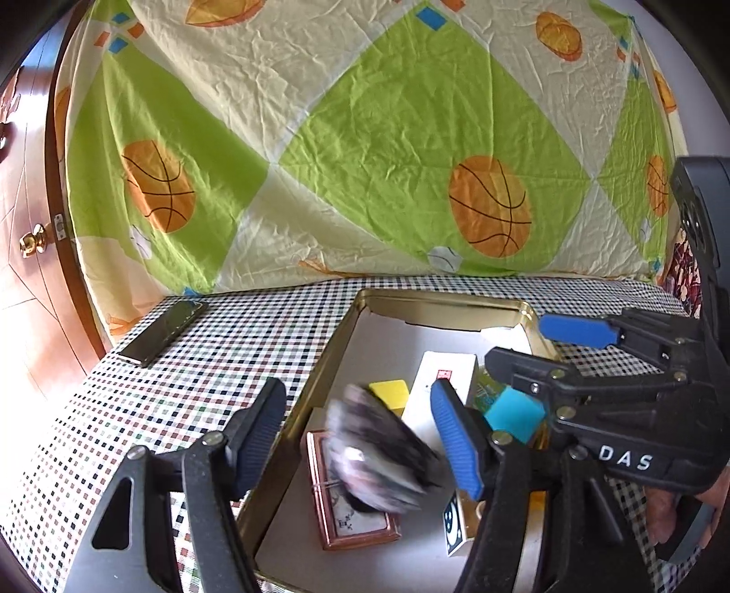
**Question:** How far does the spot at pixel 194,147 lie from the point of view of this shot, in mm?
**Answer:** Estimated at 301 mm.

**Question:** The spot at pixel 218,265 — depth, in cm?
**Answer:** Roughly 38.9 cm from the viewpoint.

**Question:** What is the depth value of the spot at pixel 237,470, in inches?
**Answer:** 2.5 in or so.

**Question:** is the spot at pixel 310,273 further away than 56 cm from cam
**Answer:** No.

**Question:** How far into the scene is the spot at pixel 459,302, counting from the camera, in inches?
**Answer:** Somewhere near 11.5 in.

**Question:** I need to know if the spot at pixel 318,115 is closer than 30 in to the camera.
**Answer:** Yes.

